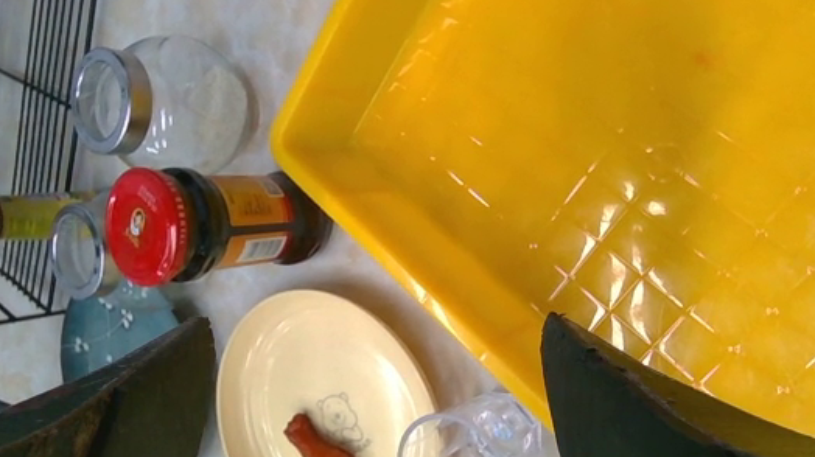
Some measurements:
> From the camera's view, which way should the gripper move to get away from the red-lidded jar: right or left?
right
> Which way should the red-lidded jar slide to reach the nearer side edge of the photo, left or right?
left
